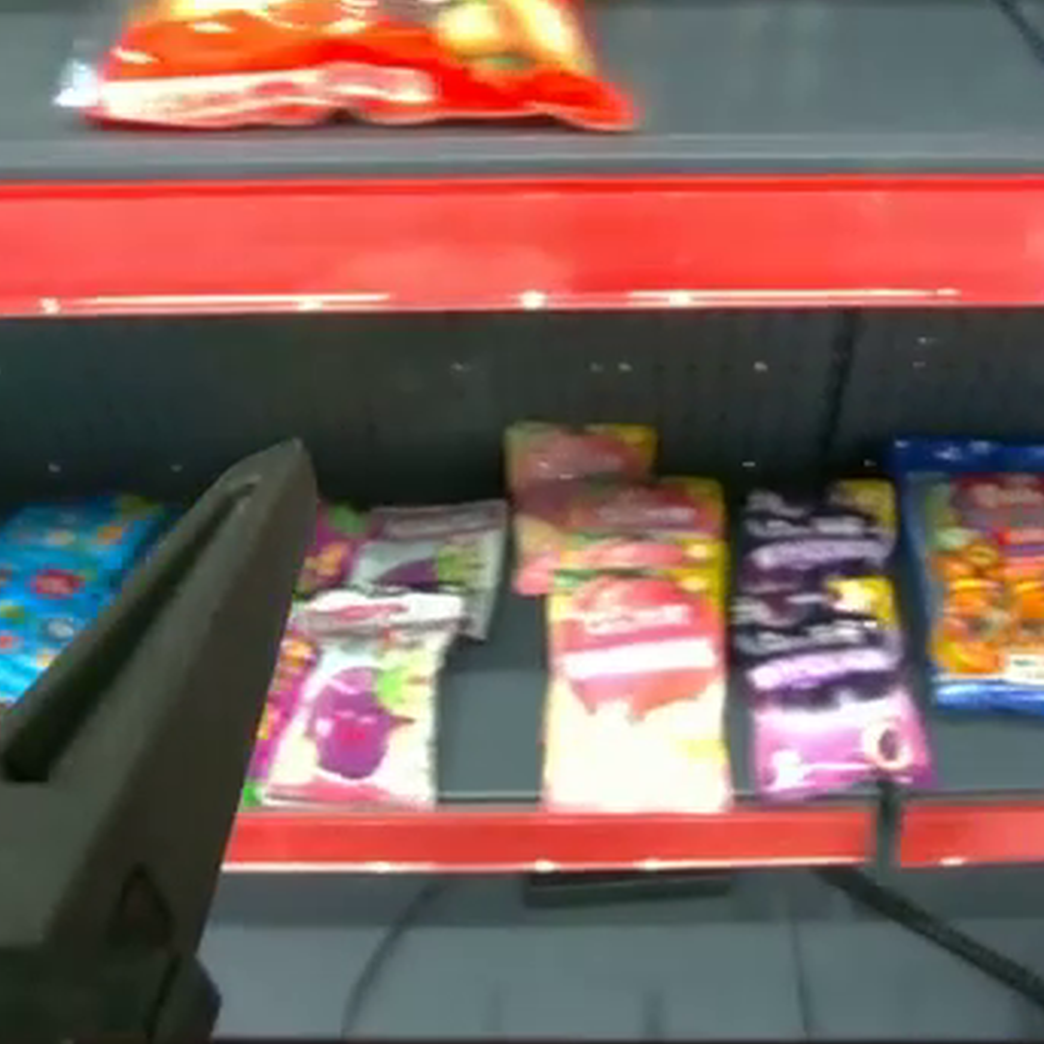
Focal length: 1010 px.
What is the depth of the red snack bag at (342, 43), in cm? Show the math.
Real span: about 15.3 cm
Edge pixels: (117, 42), (586, 45)
Apparent span = sqrt((586 - 117)^2 + (45 - 42)^2) = 469 px
Depth = focal length * real span / apparent span = 1010 * 15.3 / 469 = 32.9 cm
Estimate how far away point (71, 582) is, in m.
0.703
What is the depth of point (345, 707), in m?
0.628
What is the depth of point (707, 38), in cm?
38.4
